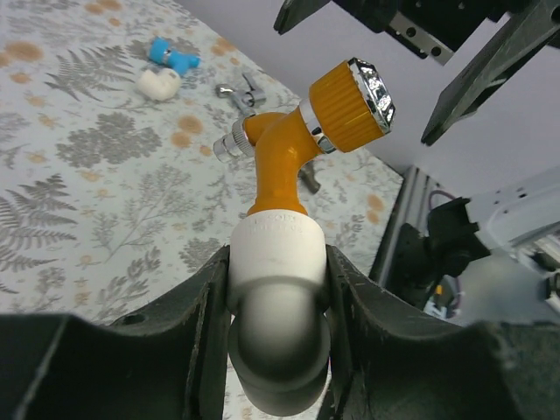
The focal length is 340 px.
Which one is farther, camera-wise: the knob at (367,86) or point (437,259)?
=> Point (437,259)
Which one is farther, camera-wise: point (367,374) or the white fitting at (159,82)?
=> The white fitting at (159,82)
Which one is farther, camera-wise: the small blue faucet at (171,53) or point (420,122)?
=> Point (420,122)
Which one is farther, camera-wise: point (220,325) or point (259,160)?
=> Point (259,160)
